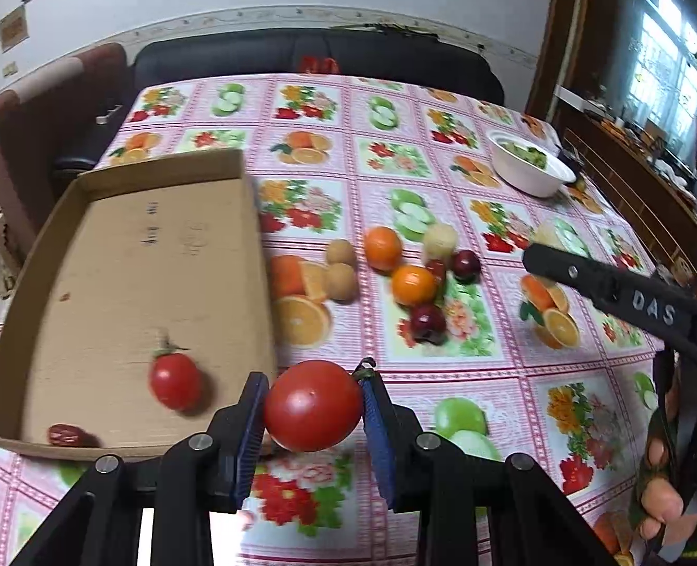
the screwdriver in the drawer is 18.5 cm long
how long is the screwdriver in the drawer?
the screwdriver is 18.5 cm long.
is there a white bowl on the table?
yes, near the far right side
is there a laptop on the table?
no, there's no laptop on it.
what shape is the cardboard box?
it's rectangular.
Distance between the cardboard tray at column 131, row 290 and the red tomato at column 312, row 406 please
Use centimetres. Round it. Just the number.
20
